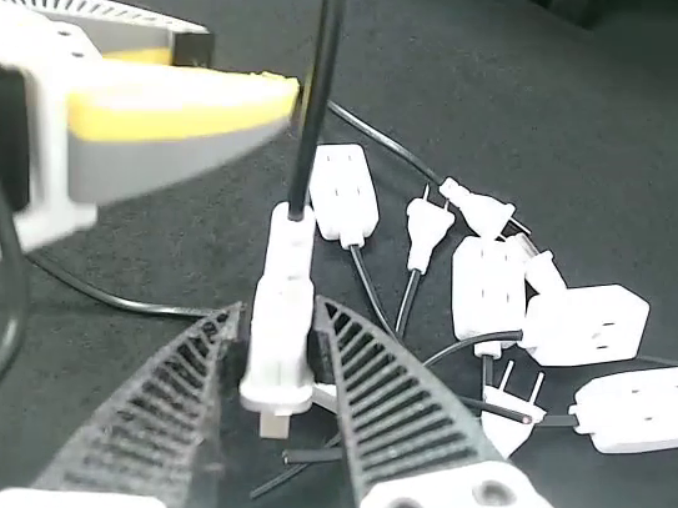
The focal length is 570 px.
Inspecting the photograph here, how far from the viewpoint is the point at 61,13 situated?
14.7 centimetres

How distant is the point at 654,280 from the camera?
30.7 centimetres

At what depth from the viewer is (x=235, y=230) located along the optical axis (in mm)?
290

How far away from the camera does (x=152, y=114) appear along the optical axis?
0.381 feet

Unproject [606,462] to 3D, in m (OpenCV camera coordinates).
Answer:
(0.112, 0.088, 0.247)

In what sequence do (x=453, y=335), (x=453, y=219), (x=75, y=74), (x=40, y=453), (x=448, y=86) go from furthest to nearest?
(x=448, y=86)
(x=453, y=219)
(x=453, y=335)
(x=40, y=453)
(x=75, y=74)

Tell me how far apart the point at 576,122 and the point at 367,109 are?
0.136 metres

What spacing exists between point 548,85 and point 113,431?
1.253 ft

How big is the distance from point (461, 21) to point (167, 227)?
27.9 cm

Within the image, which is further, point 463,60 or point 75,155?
point 463,60

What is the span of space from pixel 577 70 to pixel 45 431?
0.395 meters

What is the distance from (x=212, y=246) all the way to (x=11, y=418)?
4.46 inches

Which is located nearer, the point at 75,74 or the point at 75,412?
the point at 75,74

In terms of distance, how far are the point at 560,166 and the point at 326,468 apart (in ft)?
0.750

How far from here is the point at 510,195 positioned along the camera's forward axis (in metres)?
0.329

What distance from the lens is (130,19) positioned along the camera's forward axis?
0.161 metres

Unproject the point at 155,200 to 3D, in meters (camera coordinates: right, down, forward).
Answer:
(-0.097, -0.028, 0.295)

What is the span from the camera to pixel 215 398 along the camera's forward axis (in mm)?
101

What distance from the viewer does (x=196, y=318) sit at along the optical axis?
26.0 cm

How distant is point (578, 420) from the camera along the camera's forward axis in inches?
9.69

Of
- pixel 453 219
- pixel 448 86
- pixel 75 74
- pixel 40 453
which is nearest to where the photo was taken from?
pixel 75 74

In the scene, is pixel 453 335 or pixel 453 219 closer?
pixel 453 335

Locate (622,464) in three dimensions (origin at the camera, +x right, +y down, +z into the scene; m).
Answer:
(0.119, 0.089, 0.248)
